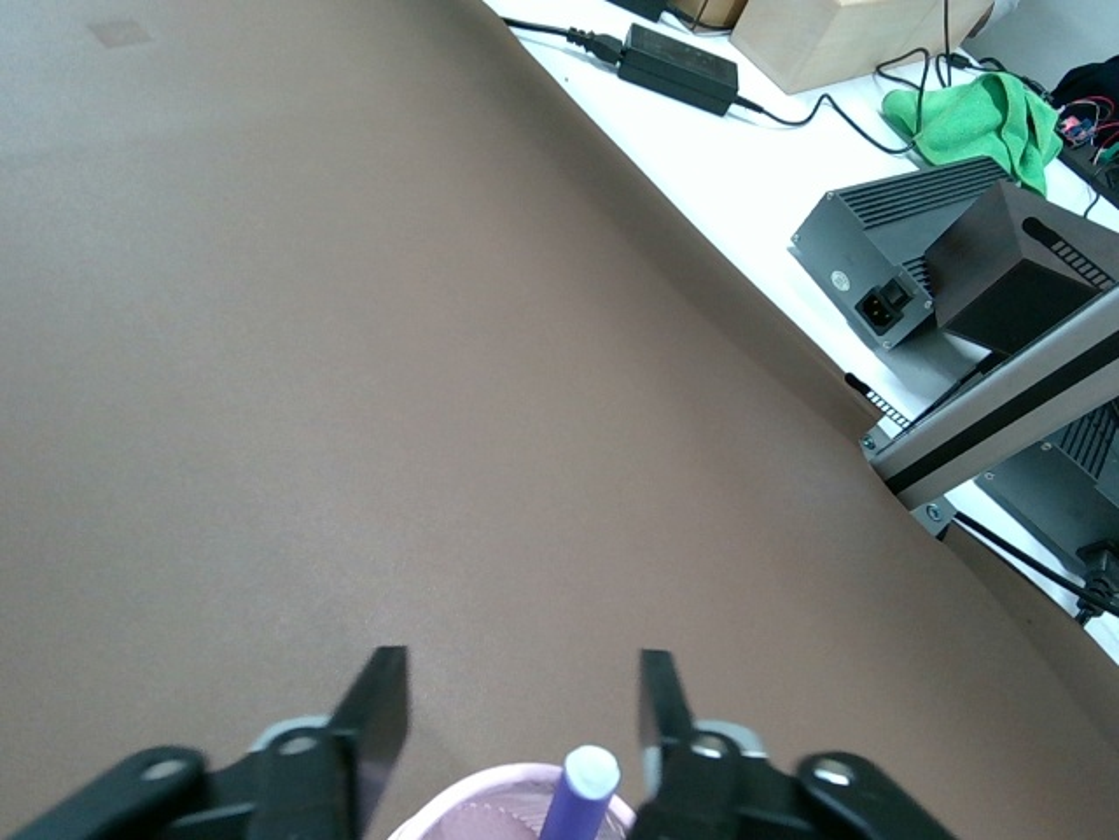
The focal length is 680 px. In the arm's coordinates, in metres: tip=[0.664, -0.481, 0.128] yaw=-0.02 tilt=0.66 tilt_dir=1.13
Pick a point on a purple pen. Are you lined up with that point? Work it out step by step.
Purple pen: pixel (577, 797)
Where the gripper would land if it went straight down: (443, 733)
Gap right in the image ≈ 0.011 m
Gap up in the image ≈ -0.025 m
Image right, in the arm's axes = (cos(yaw), sin(yaw)) = (cos(-0.02), sin(-0.02)) = (1.000, -0.020)
Image up, in the arm's axes = (-sin(yaw), cos(yaw)) = (0.020, 1.000)
Move = gap right × image right + gap up × image up = 0.011 × (1.000, -0.020) + (-0.025) × (0.020, 1.000) = (0.010, -0.025) m
Goal = tip + move = (0.664, -0.481) + (0.010, -0.025) = (0.674, -0.506) m
Distance to move = √(0.010² + (-0.025)²) = 0.027 m
Lined up (within 0.02 m)? 0.027 ≥ 0.02, so no
